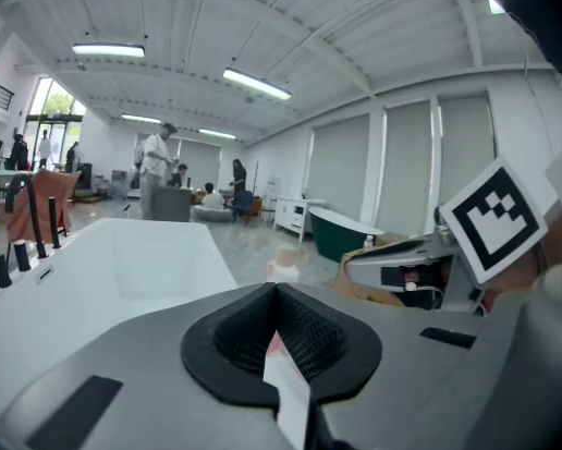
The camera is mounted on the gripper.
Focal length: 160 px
### Report the depth value at pixel (x=232, y=258). Use feet. Just the number.
6.5

### How much distance lies between pixel (x=204, y=216) and pixel (x=219, y=241), point to point? Use feet. Just the number.
4.5

### Which object has the greater depth, pixel (x=204, y=216) or pixel (x=377, y=113)?
pixel (x=204, y=216)

### For this image, is pixel (x=283, y=236) less than 4 ft away from the camera?
no

### How far is pixel (x=283, y=236) to pixel (x=232, y=258)? Use feet. Just the number.
4.3

### In this picture, how far from the camera is pixel (x=318, y=216)? Use feet. Just the number.
7.7

### distance camera pixel (x=324, y=75)
Use feet. Just the number.
6.8

### Pixel (x=219, y=241) is how far from the camera? Use feet. Just the number.
8.1

